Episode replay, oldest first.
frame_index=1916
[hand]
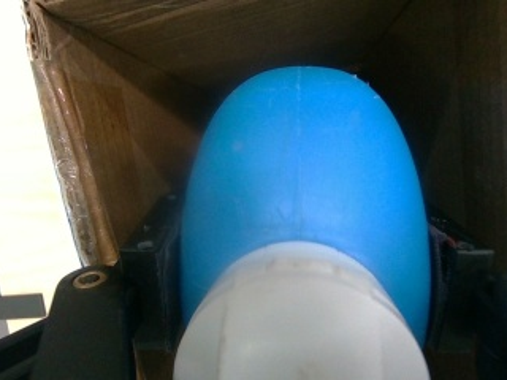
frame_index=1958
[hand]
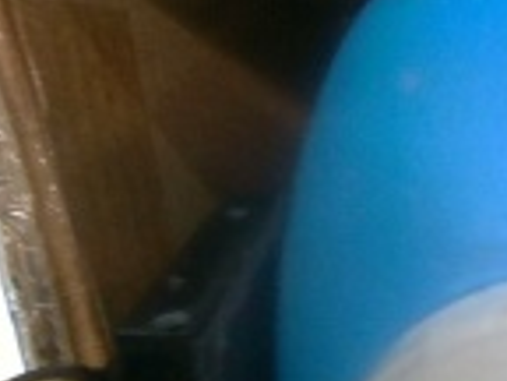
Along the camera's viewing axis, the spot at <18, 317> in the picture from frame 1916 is 11.8 in out.
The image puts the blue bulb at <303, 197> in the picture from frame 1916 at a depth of 2.8 in.
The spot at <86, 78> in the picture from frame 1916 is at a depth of 3.2 in.
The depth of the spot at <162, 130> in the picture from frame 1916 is 4.9 in.
